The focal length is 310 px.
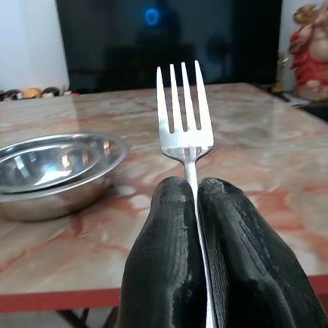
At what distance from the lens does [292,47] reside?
4.701ft

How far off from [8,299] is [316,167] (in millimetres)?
347

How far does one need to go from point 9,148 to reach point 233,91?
0.605m

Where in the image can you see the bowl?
(41,175)

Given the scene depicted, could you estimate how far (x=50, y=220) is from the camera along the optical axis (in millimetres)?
289

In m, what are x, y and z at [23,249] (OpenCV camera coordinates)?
(-0.120, 0.072, 0.255)

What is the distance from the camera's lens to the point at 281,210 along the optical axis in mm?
286

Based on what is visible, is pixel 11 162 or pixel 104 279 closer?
pixel 104 279

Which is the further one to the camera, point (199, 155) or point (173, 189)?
point (199, 155)

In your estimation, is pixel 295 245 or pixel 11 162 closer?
pixel 295 245

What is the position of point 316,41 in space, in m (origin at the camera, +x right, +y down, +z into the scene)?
(0.703, -0.565, 1.417)

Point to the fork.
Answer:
[187, 141]

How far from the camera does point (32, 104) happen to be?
88.9 centimetres

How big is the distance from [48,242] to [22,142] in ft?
0.492

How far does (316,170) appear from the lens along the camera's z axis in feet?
1.189

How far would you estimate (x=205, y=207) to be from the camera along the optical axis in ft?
0.270

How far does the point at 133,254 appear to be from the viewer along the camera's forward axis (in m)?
0.066

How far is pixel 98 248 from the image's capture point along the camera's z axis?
249 mm

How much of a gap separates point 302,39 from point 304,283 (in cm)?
161.0
